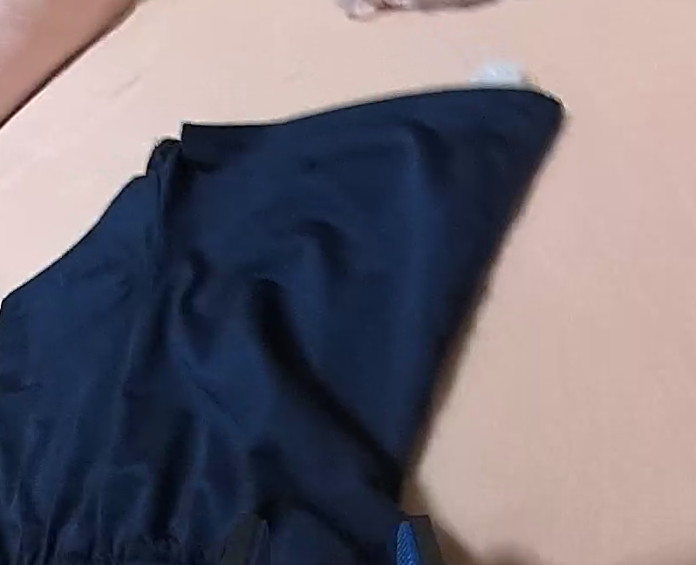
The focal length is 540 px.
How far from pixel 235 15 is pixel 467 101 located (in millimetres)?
402

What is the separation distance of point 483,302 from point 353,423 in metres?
0.073

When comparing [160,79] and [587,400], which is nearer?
[587,400]

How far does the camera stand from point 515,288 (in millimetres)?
212

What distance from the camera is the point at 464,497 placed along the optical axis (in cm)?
17.1

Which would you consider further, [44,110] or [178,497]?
[44,110]

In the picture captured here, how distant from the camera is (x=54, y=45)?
76.8cm

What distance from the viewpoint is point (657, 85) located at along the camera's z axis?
24.1 cm

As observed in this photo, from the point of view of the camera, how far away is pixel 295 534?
0.165 m

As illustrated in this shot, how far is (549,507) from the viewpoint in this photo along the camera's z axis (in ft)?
0.514

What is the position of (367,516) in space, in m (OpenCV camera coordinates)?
(0.007, 0.077, 0.164)

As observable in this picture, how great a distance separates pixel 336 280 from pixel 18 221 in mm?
467

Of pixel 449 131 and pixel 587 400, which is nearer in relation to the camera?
pixel 587 400

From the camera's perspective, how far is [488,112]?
24.9cm

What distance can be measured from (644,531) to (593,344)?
7.1 cm

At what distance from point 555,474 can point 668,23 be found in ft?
0.947

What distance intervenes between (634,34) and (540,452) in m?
0.265

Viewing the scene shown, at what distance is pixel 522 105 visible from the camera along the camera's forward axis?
246 millimetres

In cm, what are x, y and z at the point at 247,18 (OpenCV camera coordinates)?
(-10.2, -29.0, 51.9)

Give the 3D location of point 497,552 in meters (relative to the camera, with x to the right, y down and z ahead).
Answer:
(0.051, 0.087, 0.154)

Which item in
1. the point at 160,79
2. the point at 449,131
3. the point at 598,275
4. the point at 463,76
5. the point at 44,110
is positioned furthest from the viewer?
the point at 44,110

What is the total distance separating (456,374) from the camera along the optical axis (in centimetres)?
20.1

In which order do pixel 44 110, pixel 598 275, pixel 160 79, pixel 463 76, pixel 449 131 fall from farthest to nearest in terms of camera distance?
pixel 44 110, pixel 160 79, pixel 463 76, pixel 449 131, pixel 598 275
